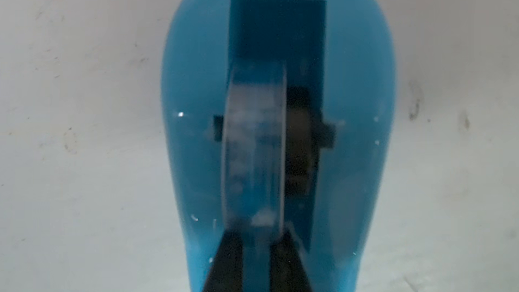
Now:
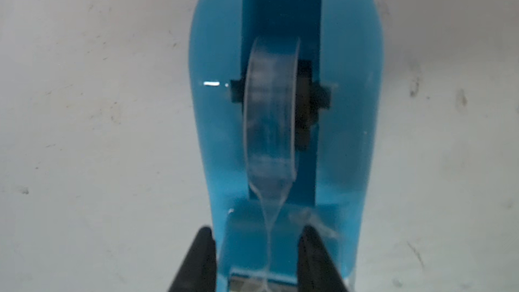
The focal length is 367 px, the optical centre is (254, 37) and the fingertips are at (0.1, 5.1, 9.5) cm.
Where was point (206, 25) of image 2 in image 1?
[185, 46]
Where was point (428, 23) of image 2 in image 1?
[429, 39]
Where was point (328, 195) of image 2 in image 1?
[325, 245]
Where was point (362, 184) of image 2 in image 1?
[365, 232]
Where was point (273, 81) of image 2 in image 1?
[264, 118]
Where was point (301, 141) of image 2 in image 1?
[301, 188]
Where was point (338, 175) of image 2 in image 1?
[339, 225]
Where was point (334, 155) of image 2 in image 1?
[335, 203]
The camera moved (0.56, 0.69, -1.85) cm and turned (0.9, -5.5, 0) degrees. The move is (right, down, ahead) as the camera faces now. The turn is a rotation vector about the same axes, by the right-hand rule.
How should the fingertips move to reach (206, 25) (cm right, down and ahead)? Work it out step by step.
Same point in image 1: (185, 46)
Lens distortion: small
Corrected for the turn = (185, 46) rotated by (-0.9, 5.5, 0) degrees = (221, 52)
Disparity in y = 52 - 25 = 27 px
Pixels from centre = 52 - 37 = 15 px
Depth = (focal length * move down - pixels from centre * move ahead) / disparity = (367 * 0.69 - 15 * (-1.85)) / 27 = (253.23 - (-27.75)) / 27 = 280.98 / 27 = 10.4 cm
Right of the camera = (x - centre x) * depth / focal length = (206 - 254) * 10.4 / 367 = -1.4 cm
Down from the camera = (y - centre y) * depth / focal length = (25 - 37) * 10.4 / 367 = -0.3 cm
From the fingertips = (right, down, depth) - fingertips = (-1.4, -0.3, 10.4) - (0.1, 5.1, 9.5) = (-1.5, -5.4, 0.9) cm
Between the fingers? no
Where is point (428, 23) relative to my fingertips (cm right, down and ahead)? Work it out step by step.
Same point in image 1: (429, 39)
Lens distortion: small
Corrected for the turn = (429, 39) rotated by (-0.9, 5.5, 0) degrees = (475, 45)
Disparity in x = 475 - 428 = 47 px
Pixels from centre = 475 - 254 = 221 px
Depth = (focal length * move right - pixels from centre * move ahead) / disparity = (367 * 0.56 - 221 * (-1.85)) / 47 = (205.52 - (-408.85)) / 47 = 614.37 / 47 = 13.1 cm
Right of the camera = (x - centre x) * depth / focal length = (428 - 254) * 13.1 / 367 = 6.2 cm
Down from the camera = (y - centre y) * depth / focal length = (23 - 37) * 13.1 / 367 = -0.5 cm
From the fingertips = (right, down, depth) - fingertips = (6.2, -0.5, 13.1) - (0.1, 5.1, 9.5) = (6.1, -5.6, 3.6) cm
Between the fingers? no
